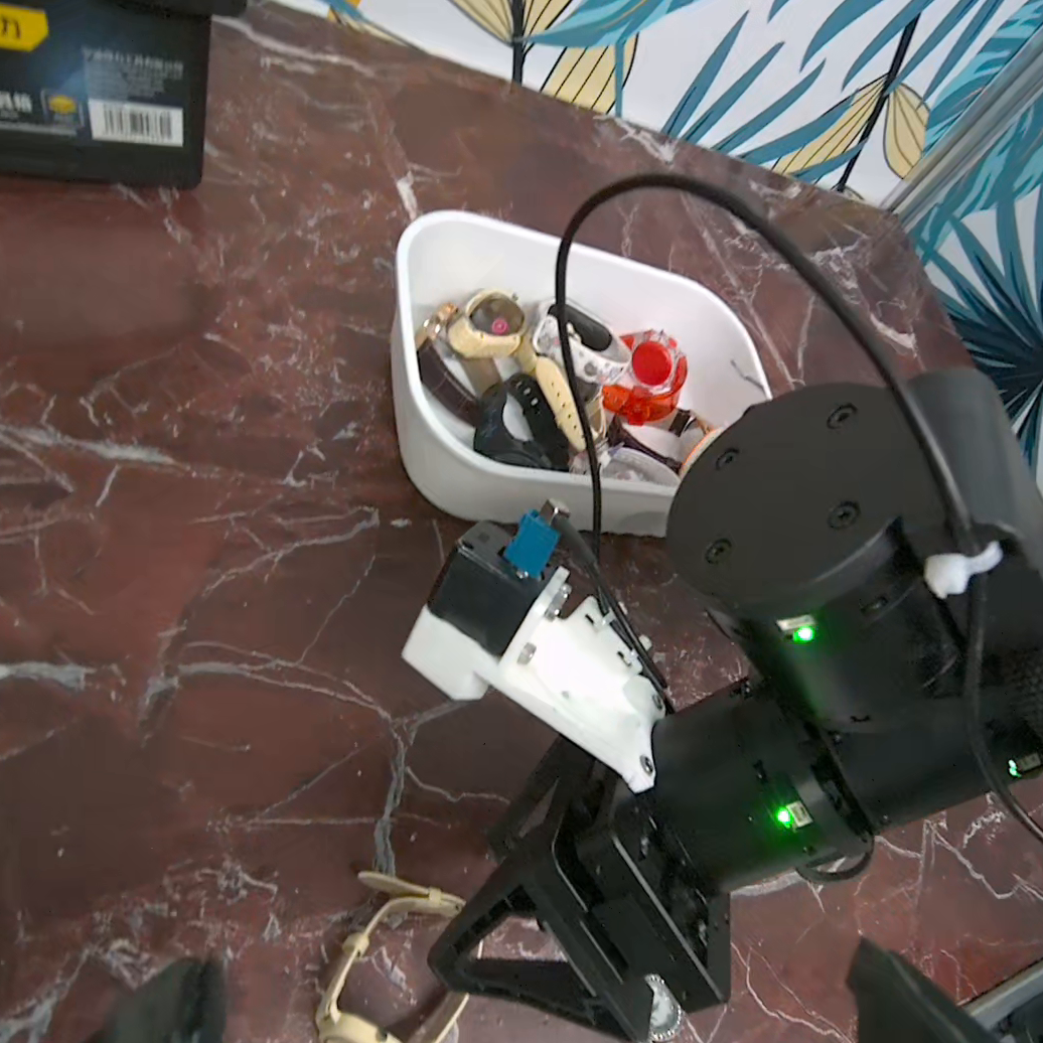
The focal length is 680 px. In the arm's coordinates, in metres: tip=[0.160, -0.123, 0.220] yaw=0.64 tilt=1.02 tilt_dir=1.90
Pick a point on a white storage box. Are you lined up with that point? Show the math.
White storage box: pixel (437, 460)
Going straight down, the gripper lands at: (292, 978)
Error right in the image ≈ 0.027 m
Error up in the image ≈ 0.210 m
Image right, in the arm's axes = (cos(yaw), sin(yaw)) = (cos(0.64), sin(0.64)) = (0.802, 0.597)
Image up, in the arm's axes = (-sin(yaw), cos(yaw)) = (-0.597, 0.802)
Move = error right × image right + error up × image up = 0.027 × (0.802, 0.597) + 0.210 × (-0.597, 0.802) = (-0.104, 0.185) m
Goal = tip + move = (0.160, -0.123) + (-0.104, 0.185) = (0.056, 0.062) m
Distance to move = √((-0.104)² + 0.185²) = 0.212 m
Lined up (within 0.02 m)? 0.212 ≥ 0.02, so no
